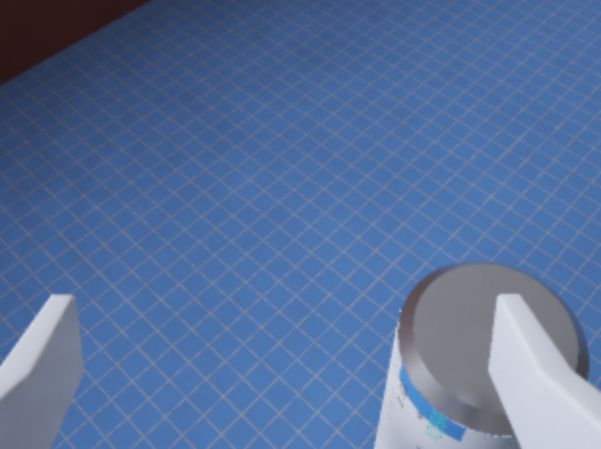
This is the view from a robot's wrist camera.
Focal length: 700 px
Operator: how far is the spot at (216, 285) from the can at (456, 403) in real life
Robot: 19.6 cm
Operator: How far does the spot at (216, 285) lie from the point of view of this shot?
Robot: 36.4 cm
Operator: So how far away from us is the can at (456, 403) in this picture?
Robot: 18.8 cm
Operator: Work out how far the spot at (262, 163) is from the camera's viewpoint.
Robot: 41.1 cm
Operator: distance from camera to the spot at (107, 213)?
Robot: 39.1 cm
